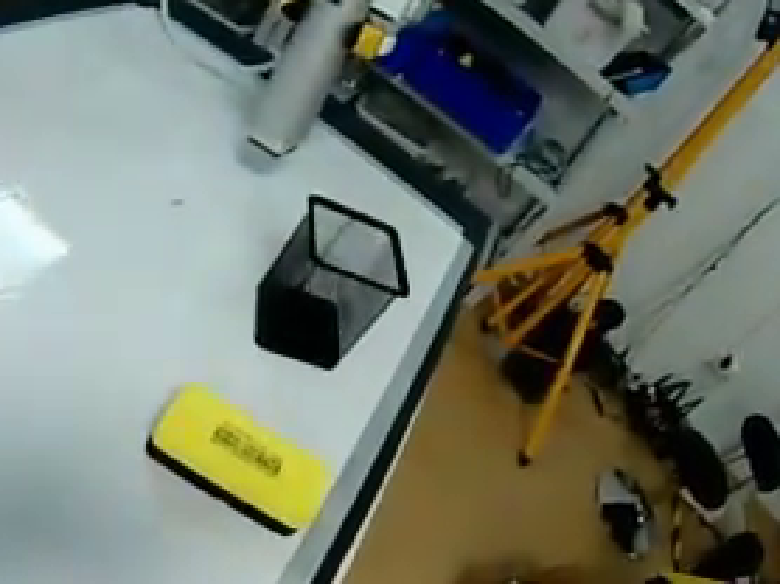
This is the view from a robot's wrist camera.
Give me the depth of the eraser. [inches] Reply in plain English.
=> The camera is 14 inches from the eraser.
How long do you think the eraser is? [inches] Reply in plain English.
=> I'd say 5 inches.
